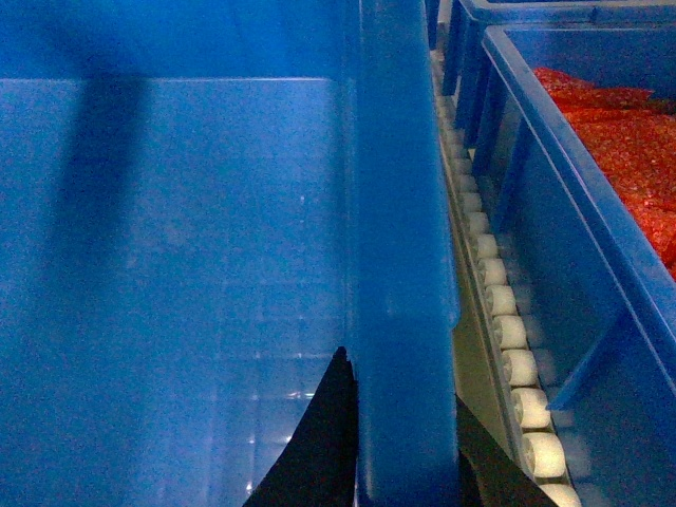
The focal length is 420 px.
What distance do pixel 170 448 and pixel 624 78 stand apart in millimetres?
552

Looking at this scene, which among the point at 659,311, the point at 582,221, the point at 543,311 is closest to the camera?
the point at 659,311

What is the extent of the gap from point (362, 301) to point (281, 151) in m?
0.226

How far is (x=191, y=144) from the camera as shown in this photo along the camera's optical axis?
277 mm

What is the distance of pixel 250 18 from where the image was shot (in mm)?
246

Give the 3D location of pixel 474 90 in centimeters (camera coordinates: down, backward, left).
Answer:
(-19.5, -48.0, -14.5)

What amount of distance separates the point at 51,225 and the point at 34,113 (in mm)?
88

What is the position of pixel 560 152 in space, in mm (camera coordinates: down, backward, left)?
(-73, -283, -143)

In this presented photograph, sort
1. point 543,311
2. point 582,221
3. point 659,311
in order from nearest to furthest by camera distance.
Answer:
point 659,311 → point 582,221 → point 543,311

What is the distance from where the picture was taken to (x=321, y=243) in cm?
25.3

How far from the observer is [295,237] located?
255 millimetres

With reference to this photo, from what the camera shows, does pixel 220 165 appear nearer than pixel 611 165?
Yes

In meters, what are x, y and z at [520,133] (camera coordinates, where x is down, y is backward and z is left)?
(-0.109, -0.357, -0.147)

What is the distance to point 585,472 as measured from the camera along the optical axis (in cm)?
29.3

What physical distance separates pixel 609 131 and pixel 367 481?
440mm

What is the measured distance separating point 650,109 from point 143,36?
1.530 ft

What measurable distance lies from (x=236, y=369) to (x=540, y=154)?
0.272 metres

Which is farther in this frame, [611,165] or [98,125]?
[611,165]

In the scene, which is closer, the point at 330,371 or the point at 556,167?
the point at 330,371

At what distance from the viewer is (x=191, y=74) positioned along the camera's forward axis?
28.6 centimetres

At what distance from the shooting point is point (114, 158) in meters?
0.272

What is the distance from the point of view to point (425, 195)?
7.8cm

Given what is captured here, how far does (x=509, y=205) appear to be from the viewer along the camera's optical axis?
0.389 meters
